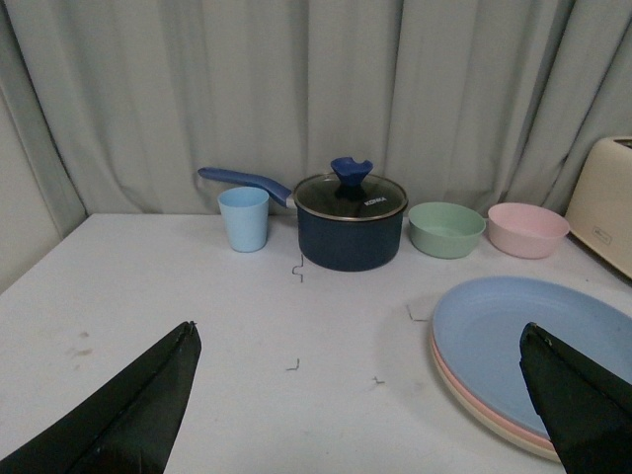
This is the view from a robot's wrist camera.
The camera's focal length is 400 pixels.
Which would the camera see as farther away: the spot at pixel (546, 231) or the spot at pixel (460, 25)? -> spot at pixel (546, 231)
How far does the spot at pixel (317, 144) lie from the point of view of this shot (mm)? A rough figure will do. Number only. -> 626
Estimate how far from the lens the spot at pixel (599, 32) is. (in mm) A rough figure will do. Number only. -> 522
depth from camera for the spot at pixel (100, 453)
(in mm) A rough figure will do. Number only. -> 63
